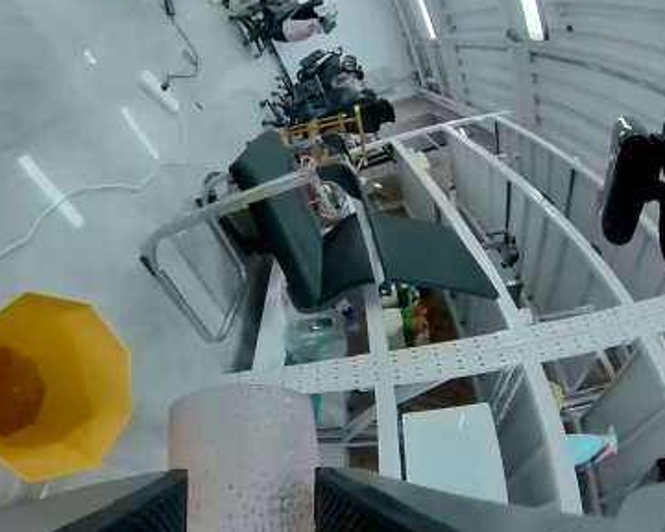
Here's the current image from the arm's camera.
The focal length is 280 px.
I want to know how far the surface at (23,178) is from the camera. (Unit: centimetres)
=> 39.6 cm
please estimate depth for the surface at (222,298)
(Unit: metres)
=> 1.107 m
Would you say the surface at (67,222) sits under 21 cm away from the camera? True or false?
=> false
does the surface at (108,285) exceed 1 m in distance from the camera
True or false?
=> false
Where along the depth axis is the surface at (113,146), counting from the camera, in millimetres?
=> 718 mm
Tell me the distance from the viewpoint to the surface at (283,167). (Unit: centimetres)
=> 88.4 cm
